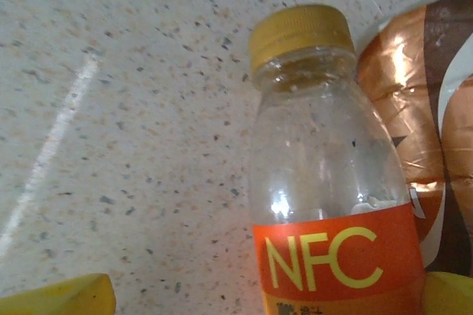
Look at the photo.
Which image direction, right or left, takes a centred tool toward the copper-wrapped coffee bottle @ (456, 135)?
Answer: right
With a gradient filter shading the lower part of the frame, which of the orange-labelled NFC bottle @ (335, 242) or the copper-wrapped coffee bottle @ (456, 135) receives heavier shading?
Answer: the orange-labelled NFC bottle
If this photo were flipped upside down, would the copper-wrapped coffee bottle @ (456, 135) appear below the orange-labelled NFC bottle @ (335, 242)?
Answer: yes
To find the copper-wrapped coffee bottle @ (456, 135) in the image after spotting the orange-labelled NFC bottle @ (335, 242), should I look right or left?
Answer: right
